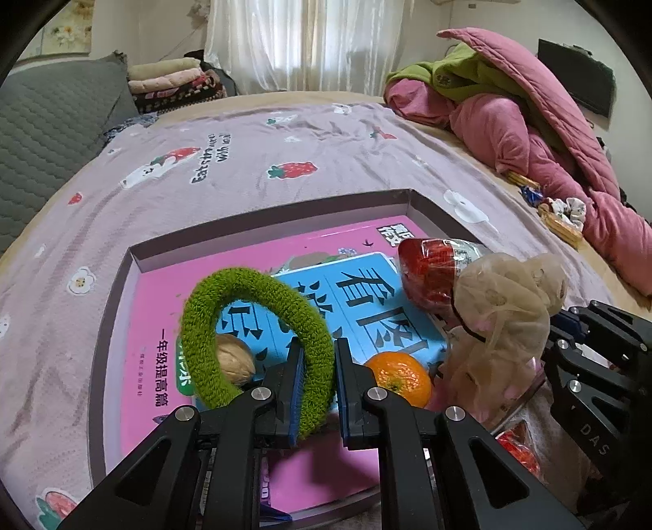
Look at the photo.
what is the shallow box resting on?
the bed with the strawberry-print cover
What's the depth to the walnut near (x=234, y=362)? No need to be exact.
Around 120mm
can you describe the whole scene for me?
it's a bedroom with a pale purple strawberry-print cover on the bed and a shallow box lying on top, holding a green fuzzy ring, a walnut, an orange fruit, a red packet and a sheer pale fabric item. black robot gripper arms reach in from the bottom, and another one is at the right. behind the box there's a bunched pink and green blanket, a stack of folded fabrics and a window with sheer curtains.
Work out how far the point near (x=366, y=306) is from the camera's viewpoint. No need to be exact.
Around 176mm
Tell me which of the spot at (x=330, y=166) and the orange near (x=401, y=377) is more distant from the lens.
The spot at (x=330, y=166)
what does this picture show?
a robot gripper reaching over a shallow box on a bed, with a fuzzy green ring, a walnut, a small orange fruit and some other items in it.
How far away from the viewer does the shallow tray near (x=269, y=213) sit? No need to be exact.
Around 223mm
